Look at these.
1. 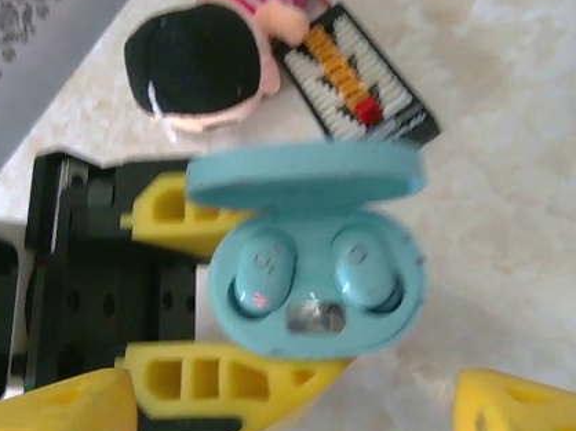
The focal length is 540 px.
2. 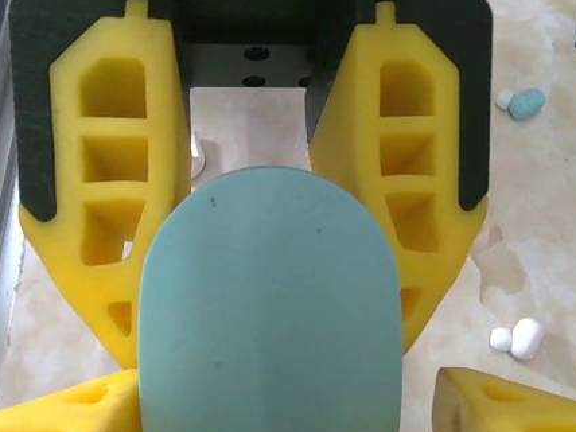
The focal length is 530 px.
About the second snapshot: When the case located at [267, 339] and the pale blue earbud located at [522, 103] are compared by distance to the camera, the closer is the case.
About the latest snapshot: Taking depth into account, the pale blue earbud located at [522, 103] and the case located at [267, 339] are 28.7 cm apart.
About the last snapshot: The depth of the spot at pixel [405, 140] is 9.5 cm.
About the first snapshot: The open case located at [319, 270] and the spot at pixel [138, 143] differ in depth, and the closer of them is the open case located at [319, 270].
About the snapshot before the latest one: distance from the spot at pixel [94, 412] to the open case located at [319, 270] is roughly 7.7 cm
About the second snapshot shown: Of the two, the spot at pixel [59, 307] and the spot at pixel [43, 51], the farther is the spot at pixel [59, 307].
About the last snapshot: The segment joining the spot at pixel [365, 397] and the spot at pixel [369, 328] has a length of 1.0 cm.
